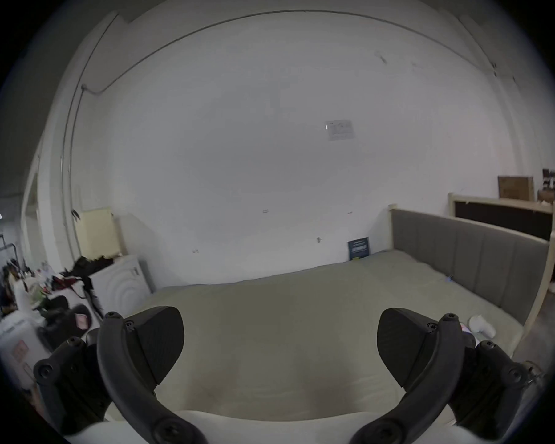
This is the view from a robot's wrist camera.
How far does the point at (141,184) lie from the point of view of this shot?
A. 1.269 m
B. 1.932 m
A
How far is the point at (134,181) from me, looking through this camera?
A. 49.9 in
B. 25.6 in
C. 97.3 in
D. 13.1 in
A
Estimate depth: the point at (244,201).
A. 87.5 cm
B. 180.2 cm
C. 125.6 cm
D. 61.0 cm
C
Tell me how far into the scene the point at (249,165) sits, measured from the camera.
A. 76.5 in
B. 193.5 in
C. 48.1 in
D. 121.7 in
C
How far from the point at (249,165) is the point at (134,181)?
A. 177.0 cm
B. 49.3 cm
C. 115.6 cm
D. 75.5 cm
C
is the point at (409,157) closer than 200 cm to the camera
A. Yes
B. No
A
